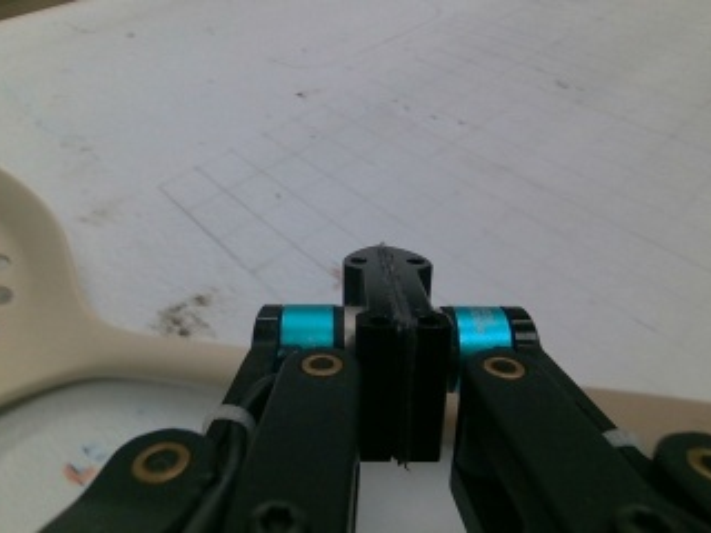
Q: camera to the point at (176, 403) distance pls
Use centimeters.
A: ~13.7 centimeters
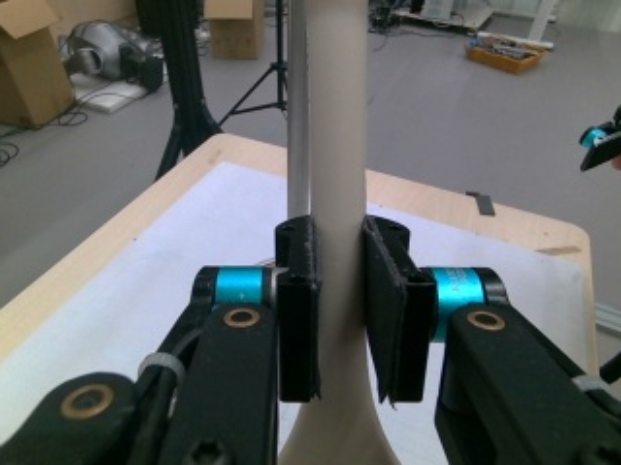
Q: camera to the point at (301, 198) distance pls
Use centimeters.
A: ~33.6 centimeters
